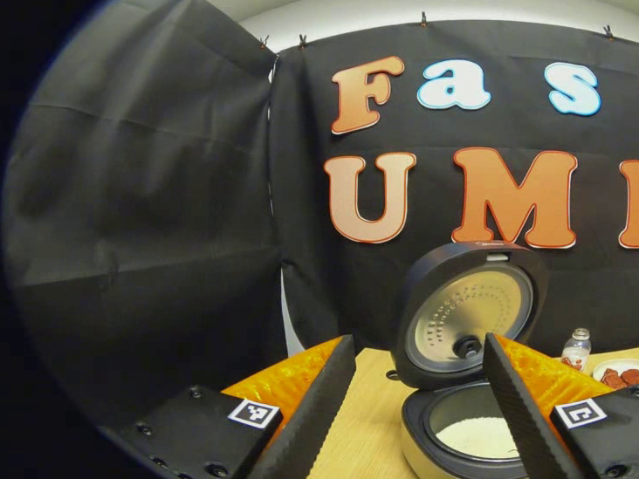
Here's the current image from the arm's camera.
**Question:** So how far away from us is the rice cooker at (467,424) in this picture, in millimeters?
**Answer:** 308 mm

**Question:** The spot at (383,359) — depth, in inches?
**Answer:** 30.5 in

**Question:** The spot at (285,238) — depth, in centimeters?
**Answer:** 110.6 cm

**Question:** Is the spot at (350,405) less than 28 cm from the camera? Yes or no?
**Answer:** no

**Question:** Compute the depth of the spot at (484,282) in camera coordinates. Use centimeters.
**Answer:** 28.8 cm

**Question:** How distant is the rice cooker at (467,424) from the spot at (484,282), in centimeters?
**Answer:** 28.4 cm

